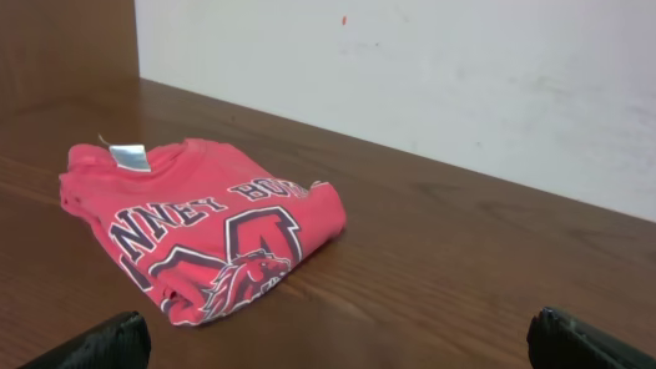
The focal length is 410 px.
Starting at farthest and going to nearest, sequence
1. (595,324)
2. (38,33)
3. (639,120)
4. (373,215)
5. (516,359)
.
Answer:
1. (38,33)
2. (639,120)
3. (373,215)
4. (595,324)
5. (516,359)

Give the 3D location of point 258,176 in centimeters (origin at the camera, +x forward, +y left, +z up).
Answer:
(47.7, 8.0, 0.9)

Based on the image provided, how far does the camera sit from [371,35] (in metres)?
0.591

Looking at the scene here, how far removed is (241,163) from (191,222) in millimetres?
164

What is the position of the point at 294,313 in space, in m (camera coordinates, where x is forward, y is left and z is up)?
(0.328, 0.027, -0.105)

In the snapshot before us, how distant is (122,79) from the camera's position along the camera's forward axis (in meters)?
0.721

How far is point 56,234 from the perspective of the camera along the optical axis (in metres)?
0.368

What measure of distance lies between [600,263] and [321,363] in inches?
13.77

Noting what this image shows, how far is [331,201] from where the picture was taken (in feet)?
1.327

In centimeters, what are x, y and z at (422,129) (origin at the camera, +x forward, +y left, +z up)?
(62.3, -14.6, 8.6)

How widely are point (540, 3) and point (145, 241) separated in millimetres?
528

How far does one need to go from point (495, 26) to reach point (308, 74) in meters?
0.281

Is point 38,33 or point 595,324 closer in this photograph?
point 595,324

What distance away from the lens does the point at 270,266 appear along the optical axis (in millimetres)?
340

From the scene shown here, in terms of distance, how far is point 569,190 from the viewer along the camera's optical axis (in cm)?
58.5

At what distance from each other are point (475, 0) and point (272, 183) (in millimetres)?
366

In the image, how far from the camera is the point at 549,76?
532 millimetres

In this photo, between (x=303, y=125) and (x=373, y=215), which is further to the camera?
(x=303, y=125)

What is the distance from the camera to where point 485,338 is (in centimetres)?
33.0

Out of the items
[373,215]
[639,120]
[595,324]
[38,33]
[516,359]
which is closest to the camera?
[516,359]

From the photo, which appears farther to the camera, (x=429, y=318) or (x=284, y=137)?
(x=284, y=137)

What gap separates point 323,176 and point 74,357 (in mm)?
472

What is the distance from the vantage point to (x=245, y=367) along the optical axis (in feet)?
0.916
